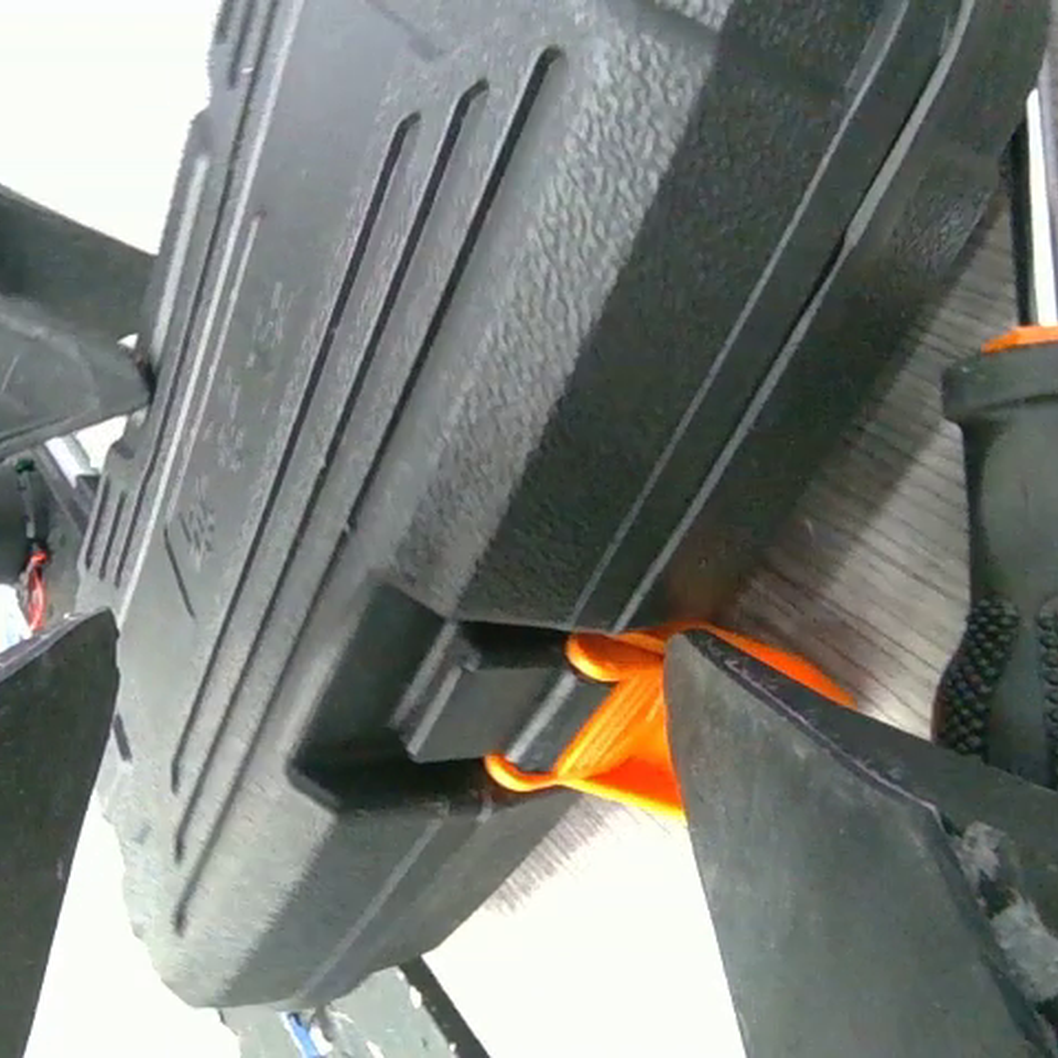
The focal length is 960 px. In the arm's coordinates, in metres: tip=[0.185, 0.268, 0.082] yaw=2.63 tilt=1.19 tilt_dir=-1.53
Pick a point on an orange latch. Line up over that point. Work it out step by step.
Orange latch: pixel (616, 759)
Going straight down, the gripper lands at: (384, 639)
Gap right in the picture ≈ 0.016 m
Gap up in the picture ≈ -0.020 m
Picture right, in the arm's axes = (cos(yaw), sin(yaw)) = (cos(2.63), sin(2.63)) = (-0.872, 0.490)
Picture up, in the arm's axes = (-sin(yaw), cos(yaw)) = (-0.490, -0.872)
Move = gap right * picture right + gap up * picture up = 0.016 * (-0.872, 0.490) + (-0.020) * (-0.490, -0.872) = (-0.004, 0.025) m
Goal = tip + move = (0.185, 0.268) + (-0.004, 0.025) = (0.181, 0.293) m
Distance to move = sqrt((-0.004)^2 + 0.025^2) = 0.025 m
Lined up before the move (within 0.02 m)? 0.025 >= 0.02, so no
